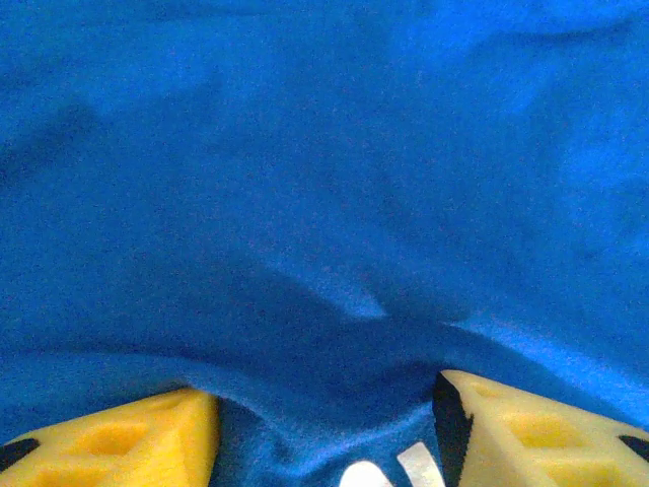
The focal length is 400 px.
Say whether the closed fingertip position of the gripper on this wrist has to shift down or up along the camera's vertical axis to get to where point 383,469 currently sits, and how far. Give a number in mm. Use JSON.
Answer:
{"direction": "down", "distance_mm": 18}

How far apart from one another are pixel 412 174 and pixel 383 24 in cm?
3.6

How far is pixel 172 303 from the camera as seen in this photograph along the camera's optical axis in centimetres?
8.9

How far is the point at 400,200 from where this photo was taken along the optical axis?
95 mm

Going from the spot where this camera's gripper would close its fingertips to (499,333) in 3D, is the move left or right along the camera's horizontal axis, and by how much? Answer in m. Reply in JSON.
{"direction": "right", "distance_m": 0.041}

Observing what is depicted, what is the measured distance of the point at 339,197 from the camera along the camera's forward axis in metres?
0.093

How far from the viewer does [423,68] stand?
9.6 centimetres

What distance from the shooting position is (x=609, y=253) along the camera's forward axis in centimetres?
9.9

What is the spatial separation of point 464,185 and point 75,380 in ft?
0.320

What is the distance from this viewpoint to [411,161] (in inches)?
3.75

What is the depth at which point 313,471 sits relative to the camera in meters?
0.090

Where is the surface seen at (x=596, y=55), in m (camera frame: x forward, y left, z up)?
(0.100, -0.070, 0.048)

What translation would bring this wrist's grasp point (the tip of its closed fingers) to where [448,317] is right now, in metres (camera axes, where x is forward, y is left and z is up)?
(0.000, -0.029, 0.018)

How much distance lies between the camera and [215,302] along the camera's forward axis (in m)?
0.090

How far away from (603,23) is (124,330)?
137 mm

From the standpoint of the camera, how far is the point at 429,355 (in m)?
0.093

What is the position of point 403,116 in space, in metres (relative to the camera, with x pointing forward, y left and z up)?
(0.096, -0.020, 0.031)

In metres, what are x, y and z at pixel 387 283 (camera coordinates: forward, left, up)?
(0.091, -0.015, -0.009)

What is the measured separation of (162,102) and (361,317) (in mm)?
67

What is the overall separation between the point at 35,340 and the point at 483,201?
107 millimetres

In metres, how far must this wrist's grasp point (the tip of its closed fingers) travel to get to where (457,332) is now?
0.034
